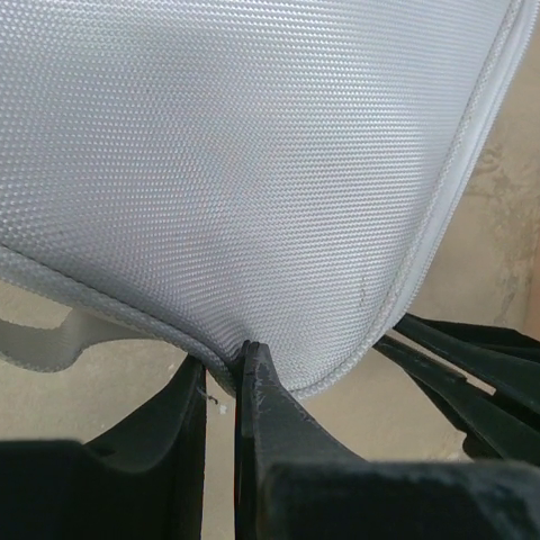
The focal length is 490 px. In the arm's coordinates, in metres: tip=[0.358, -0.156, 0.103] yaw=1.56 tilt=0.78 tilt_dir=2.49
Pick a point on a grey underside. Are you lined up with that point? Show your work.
Grey underside: at (168, 169)
Going straight down, the gripper lands at: (232, 356)
Gap right in the image ≈ -0.023 m
Gap up in the image ≈ 0.056 m
Image right, in the arm's axes = (cos(yaw), sin(yaw)) = (cos(1.56), sin(1.56)) = (0.011, 1.000)
Image up, in the arm's axes = (-sin(yaw), cos(yaw)) = (-1.000, 0.011)
Move = gap right × image right + gap up × image up = -0.023 × (0.011, 1.000) + 0.056 × (-1.000, 0.011) = (-0.056, -0.022) m
Target = tip + move = (0.358, -0.156) + (-0.056, -0.022) = (0.302, -0.178) m
Distance to move = √((-0.056)² + (-0.022)²) = 0.060 m
Lined up (within 0.02 m)? 0.060 ≥ 0.02, so no
